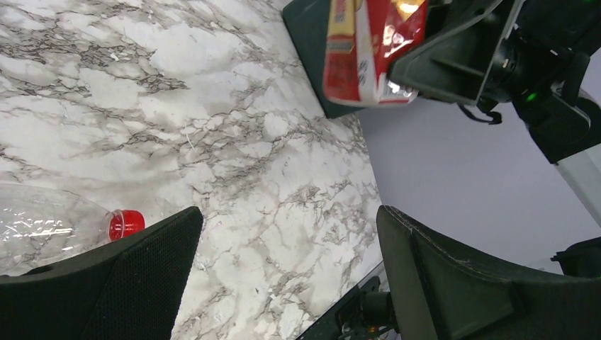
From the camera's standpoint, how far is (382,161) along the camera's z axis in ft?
2.87

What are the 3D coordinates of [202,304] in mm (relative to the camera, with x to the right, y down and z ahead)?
(-114, 147, 345)

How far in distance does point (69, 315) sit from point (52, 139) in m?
0.28

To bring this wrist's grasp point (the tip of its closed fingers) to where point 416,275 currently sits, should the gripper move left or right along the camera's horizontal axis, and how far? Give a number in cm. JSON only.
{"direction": "right", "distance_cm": 4.5}

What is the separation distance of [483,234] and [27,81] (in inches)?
34.54

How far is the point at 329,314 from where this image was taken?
528 mm

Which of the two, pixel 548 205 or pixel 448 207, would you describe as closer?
pixel 548 205

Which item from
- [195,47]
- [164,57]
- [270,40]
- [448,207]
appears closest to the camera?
[164,57]

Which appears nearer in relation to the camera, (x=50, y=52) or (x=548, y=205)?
(x=50, y=52)

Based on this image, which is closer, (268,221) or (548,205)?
(268,221)

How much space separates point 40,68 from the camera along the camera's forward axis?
27.4 cm

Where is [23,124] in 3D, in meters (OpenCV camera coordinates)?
(-0.234, -0.041, 0.254)

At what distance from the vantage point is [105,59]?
32.3 cm

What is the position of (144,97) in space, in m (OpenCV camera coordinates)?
(-0.182, -0.088, 0.350)

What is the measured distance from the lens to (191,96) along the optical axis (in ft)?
1.33

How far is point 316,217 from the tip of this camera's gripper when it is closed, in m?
0.43

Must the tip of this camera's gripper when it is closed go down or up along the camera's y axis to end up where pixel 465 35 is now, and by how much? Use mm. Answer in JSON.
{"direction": "up", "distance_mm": 121}

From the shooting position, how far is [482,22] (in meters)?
0.22

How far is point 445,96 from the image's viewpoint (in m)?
0.23

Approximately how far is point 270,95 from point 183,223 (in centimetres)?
45.2

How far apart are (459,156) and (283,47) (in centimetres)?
50.2

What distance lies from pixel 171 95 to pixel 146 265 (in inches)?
13.12

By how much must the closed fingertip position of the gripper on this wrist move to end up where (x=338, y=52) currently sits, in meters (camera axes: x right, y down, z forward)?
(0.033, -0.108, 0.075)

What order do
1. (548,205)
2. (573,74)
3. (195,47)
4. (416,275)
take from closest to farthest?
1. (416,275)
2. (573,74)
3. (195,47)
4. (548,205)

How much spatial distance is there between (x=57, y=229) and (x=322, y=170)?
453mm

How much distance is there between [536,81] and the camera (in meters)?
0.30

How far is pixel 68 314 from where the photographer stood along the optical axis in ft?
0.21
